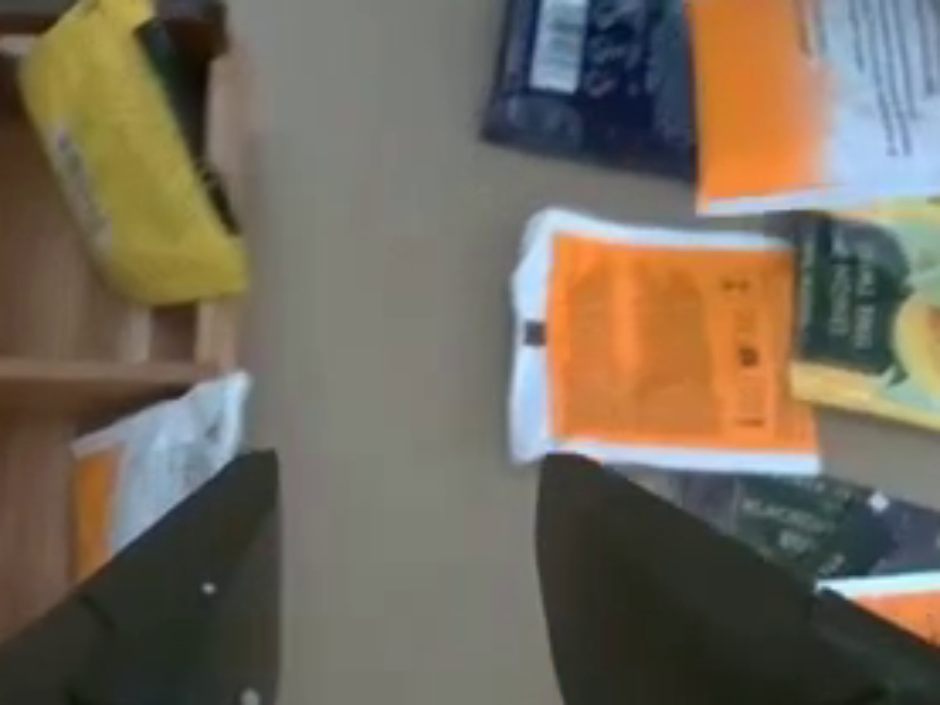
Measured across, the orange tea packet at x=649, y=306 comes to 73 mm.
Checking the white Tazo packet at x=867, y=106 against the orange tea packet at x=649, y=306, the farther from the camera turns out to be the orange tea packet.
